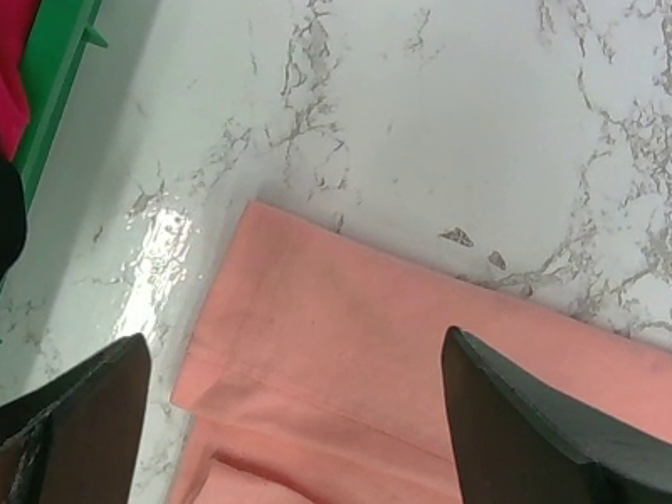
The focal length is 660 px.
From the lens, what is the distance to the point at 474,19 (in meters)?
0.28

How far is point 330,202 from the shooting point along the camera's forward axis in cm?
27.4

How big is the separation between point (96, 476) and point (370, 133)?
19.6 cm

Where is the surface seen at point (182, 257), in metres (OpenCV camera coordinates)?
(-0.064, 0.002, 0.269)

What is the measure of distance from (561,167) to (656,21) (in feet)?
0.24

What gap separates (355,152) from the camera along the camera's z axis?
10.79 inches

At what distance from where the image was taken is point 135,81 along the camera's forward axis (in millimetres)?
264

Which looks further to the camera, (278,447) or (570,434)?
(278,447)

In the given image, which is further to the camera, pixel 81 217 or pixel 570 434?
pixel 81 217

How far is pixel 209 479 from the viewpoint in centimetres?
27.3

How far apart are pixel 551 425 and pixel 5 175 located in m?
0.16

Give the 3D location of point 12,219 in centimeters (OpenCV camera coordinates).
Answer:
(-9.5, -1.0, 18.9)

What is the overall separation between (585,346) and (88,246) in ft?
0.70

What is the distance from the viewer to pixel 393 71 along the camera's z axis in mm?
274

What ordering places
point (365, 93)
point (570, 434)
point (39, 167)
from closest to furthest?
1. point (570, 434)
2. point (39, 167)
3. point (365, 93)

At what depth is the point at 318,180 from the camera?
0.27m

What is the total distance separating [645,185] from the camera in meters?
0.29

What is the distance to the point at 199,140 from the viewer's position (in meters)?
0.27

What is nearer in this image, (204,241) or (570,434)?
(570,434)

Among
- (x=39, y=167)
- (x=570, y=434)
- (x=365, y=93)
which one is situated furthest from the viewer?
(x=365, y=93)

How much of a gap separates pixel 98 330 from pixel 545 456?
22.0cm

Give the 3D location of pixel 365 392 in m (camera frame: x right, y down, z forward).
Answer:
(0.012, 0.060, 0.280)
